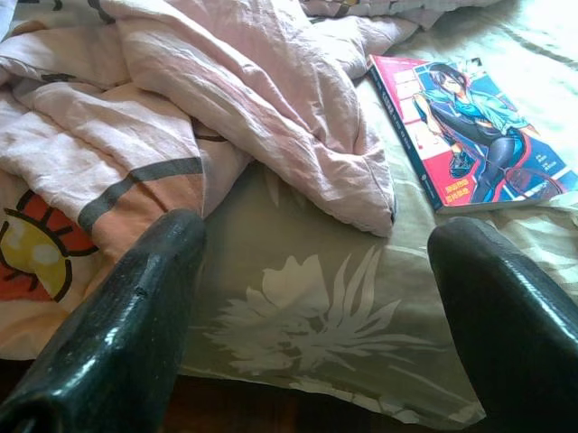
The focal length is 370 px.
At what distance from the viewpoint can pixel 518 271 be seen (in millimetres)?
70

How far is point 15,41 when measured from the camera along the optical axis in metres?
0.27

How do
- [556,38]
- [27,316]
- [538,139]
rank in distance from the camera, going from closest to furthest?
[27,316]
[538,139]
[556,38]

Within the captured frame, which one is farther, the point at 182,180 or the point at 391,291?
the point at 391,291

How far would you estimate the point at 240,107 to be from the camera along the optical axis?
0.25 m

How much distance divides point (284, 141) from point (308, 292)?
118mm

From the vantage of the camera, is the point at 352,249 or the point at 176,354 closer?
the point at 176,354

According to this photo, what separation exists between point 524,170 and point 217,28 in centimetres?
31.0

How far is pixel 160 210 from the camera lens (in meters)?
0.21

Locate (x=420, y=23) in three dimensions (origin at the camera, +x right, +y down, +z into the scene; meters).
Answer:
(0.174, -0.258, 0.475)

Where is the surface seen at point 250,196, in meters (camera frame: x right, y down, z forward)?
(-0.031, -0.017, 0.289)

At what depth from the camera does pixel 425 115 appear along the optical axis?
37.2 cm

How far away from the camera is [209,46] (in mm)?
256

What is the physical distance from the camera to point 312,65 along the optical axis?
283mm

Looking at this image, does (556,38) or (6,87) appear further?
(556,38)

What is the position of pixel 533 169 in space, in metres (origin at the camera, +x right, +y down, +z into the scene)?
(0.236, -0.047, 0.347)

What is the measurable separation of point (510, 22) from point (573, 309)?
0.67 m

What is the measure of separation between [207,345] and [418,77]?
1.207 ft

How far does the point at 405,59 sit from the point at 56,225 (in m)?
0.40

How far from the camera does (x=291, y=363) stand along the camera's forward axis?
1.174 ft

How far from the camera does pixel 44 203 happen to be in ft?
0.78

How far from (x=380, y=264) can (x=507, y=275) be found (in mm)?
223

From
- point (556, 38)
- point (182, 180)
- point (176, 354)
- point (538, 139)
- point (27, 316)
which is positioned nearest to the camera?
point (176, 354)
